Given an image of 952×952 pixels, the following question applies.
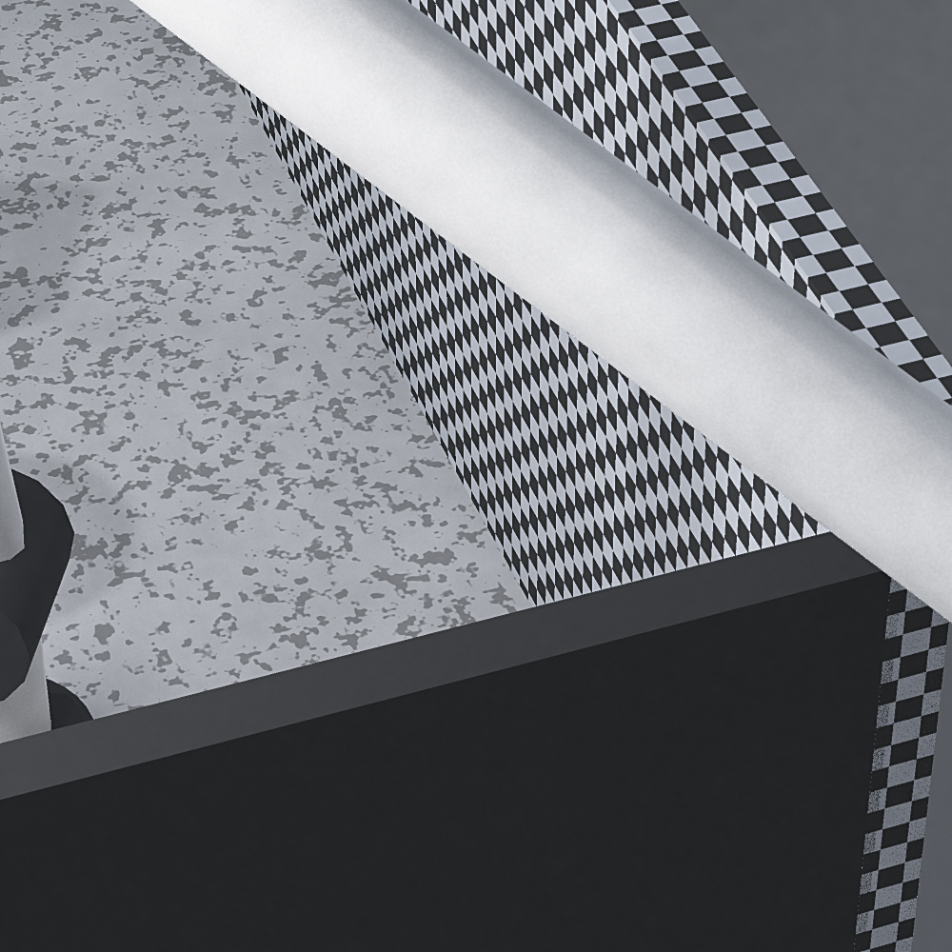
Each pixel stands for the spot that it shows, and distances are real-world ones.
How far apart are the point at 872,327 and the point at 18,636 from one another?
33.3cm

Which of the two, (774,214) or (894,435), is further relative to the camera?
(774,214)

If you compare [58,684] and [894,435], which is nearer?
[894,435]

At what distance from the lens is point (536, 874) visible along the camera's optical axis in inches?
40.45

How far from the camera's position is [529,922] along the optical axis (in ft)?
3.412

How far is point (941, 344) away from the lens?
8.409 ft

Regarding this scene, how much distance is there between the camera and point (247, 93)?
1.606 meters

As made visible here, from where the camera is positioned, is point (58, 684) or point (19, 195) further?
point (19, 195)

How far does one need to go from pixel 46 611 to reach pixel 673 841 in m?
0.265

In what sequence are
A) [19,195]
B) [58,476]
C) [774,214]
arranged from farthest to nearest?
[19,195], [58,476], [774,214]

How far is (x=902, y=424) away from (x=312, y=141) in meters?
0.662

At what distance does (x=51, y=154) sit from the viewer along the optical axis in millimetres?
1579

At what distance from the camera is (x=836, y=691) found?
40.31 inches

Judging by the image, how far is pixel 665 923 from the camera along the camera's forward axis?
106.2 centimetres

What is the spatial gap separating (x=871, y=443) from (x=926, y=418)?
0.016m

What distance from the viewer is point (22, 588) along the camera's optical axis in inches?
46.70

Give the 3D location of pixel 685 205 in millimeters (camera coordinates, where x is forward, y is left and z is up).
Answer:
(1091, -64, 82)

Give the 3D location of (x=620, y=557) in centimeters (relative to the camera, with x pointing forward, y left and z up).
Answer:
(123.8, -5.0, -2.8)

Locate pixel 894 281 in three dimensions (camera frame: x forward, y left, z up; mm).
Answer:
(2618, -304, 142)

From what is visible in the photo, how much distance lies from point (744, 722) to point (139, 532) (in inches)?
16.86

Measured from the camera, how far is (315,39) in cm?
91.8

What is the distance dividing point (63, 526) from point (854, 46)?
1.723m

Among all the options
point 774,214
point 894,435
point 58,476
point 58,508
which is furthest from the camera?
point 58,476
